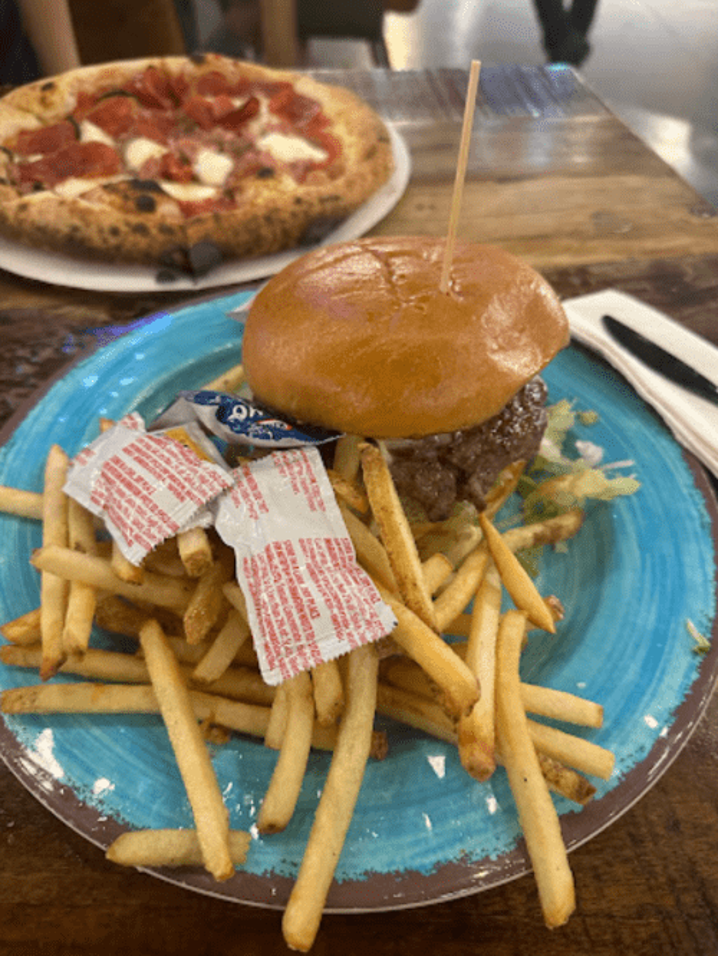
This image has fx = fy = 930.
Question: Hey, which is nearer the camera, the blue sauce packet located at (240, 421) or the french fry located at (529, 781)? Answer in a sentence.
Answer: Measured from the camera, the closer of the blue sauce packet located at (240, 421) and the french fry located at (529, 781) is the french fry.

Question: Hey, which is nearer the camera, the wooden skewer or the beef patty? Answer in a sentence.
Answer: Measured from the camera, the closer of the wooden skewer and the beef patty is the wooden skewer.

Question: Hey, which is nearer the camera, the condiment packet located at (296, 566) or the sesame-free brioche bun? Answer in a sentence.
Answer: Measured from the camera, the closer of the condiment packet located at (296, 566) and the sesame-free brioche bun is the condiment packet.

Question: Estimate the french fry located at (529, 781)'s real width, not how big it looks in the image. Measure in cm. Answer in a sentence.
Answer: The physical width of the french fry located at (529, 781) comes out to 0.8 centimeters.

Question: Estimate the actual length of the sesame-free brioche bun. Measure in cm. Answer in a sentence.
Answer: The longest side of the sesame-free brioche bun is approximately 11.4 centimeters.

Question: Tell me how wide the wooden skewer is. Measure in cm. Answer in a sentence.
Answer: The estimated width of the wooden skewer is 0.3 centimeters.

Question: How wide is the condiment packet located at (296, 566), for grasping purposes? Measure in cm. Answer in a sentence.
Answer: Measured across, the condiment packet located at (296, 566) comes to 3.5 centimeters.

